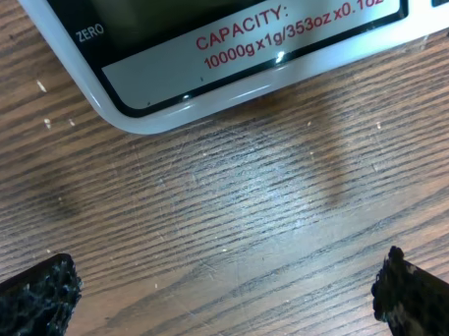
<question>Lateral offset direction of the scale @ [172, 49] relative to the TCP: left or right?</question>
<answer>Left.</answer>
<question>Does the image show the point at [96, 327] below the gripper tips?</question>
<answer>Yes.</answer>
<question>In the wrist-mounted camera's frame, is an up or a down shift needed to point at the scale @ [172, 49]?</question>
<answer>Up.</answer>
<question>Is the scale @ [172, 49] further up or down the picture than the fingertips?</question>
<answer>Up.</answer>
